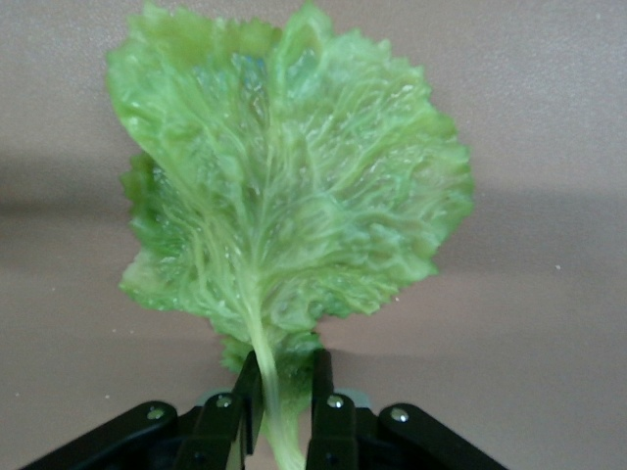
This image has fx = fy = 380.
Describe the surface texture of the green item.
It is wrinkled and covered in branching veins, with ruffled edges.
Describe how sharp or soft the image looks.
The image looks somewhat soft and slightly blurry, without crisp fine detail.
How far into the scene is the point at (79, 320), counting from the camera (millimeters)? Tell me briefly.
The camera sees the point at (79, 320) at a depth of 155 mm.
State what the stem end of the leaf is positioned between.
The stem end is between the two black gripper fingers.
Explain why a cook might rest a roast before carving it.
Resting helps the meat keep more of its juices when it is sliced.
